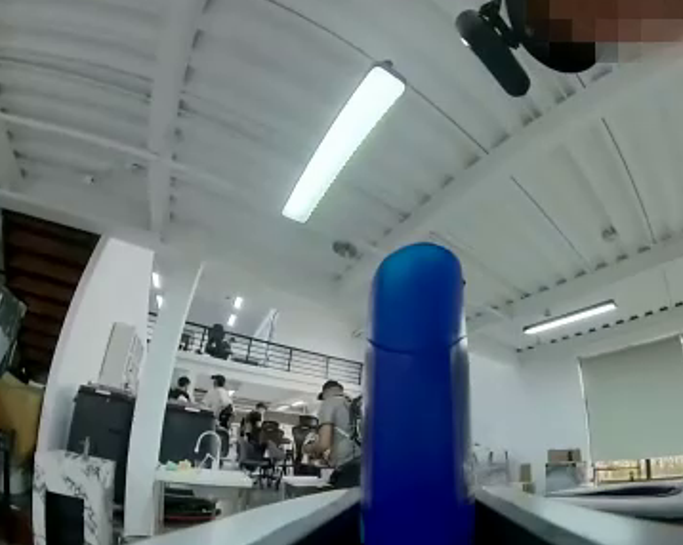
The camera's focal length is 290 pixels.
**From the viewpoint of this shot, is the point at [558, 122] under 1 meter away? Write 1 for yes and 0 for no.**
0

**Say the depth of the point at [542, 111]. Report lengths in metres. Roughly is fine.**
1.4 meters

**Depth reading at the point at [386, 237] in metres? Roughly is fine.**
2.5 meters

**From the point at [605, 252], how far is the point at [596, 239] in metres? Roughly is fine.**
0.3 meters

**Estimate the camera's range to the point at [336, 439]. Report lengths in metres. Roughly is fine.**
1.7 meters

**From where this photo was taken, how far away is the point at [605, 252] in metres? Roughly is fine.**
2.0 meters

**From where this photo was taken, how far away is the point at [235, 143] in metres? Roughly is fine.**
2.0 meters

